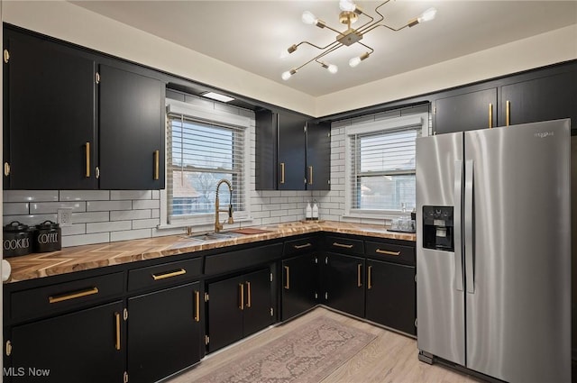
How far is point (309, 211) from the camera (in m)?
4.148
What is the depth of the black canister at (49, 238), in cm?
208.4
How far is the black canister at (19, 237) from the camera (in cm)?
195.5
